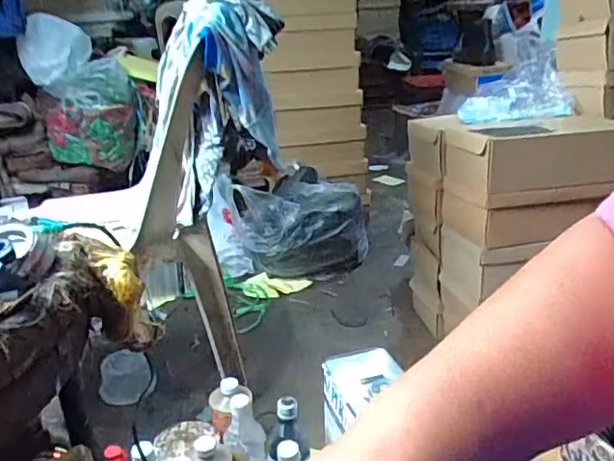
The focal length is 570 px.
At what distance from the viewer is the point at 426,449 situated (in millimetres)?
237

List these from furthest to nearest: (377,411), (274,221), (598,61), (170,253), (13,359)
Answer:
(274,221) → (598,61) → (170,253) → (13,359) → (377,411)

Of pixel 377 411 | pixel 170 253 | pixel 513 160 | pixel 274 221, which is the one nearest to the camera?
pixel 377 411

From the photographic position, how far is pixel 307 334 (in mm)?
1390

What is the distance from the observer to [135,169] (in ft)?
5.54

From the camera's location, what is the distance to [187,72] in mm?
855

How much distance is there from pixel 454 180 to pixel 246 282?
2.350 ft

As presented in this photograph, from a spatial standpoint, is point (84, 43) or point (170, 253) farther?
point (84, 43)

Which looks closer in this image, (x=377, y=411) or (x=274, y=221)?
(x=377, y=411)

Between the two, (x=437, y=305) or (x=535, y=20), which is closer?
(x=437, y=305)

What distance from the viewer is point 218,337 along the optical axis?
3.443 feet

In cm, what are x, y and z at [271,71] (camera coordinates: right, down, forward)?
(-11.0, -48.9, 175.0)

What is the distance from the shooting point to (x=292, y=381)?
1.23 metres

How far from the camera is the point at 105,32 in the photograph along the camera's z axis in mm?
2252

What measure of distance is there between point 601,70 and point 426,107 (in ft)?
5.09

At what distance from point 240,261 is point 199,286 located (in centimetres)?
65.1

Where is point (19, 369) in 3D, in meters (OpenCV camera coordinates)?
(-0.186, 0.090, 0.362)

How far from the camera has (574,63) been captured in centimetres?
122.8

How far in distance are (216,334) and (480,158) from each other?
577mm

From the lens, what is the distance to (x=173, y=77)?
3.077 ft

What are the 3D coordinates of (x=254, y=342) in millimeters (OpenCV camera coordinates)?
(-123, 264, 1330)

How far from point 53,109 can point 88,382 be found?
2.903 ft

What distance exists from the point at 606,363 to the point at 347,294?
1301mm
